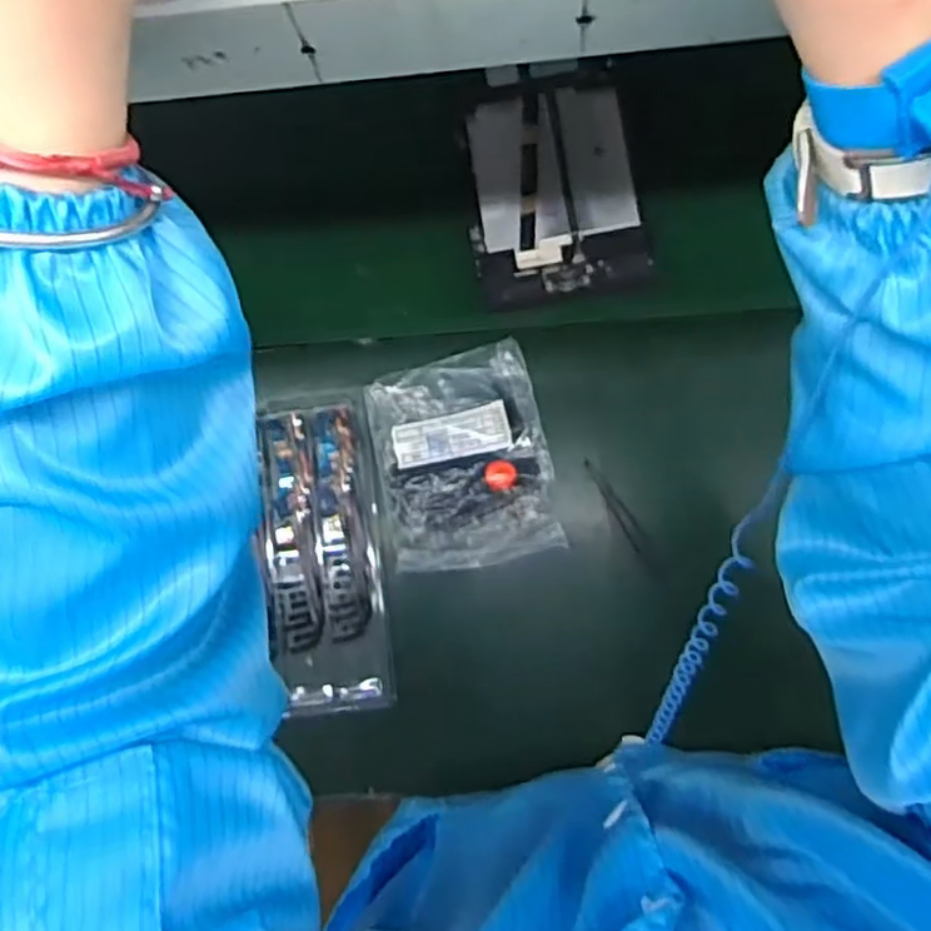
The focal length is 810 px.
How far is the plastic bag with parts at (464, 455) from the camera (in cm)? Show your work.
Edge pixels: (433, 361), (485, 566)
Actual size ≈ 18.4 cm
Size in pixels = sqrt((485 - 433)^2 + (566 - 361)^2) = 211 px
Distance = focal length * actual size / size in pixels = 810 * 18.4 / 211 = 70.6 cm
